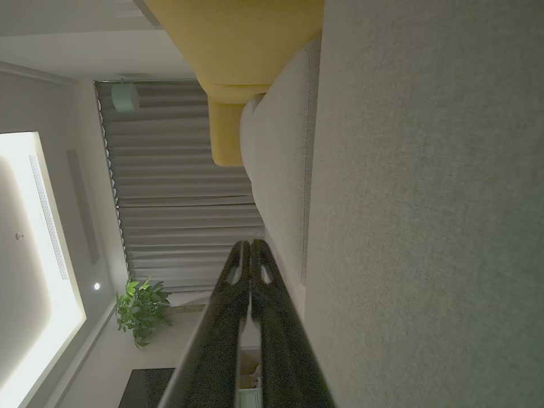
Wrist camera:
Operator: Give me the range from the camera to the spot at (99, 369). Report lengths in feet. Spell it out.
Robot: Nine feet.
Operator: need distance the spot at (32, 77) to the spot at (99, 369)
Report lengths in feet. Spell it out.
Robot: Ten feet.
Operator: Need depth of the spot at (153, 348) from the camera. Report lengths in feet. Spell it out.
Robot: Ten feet.
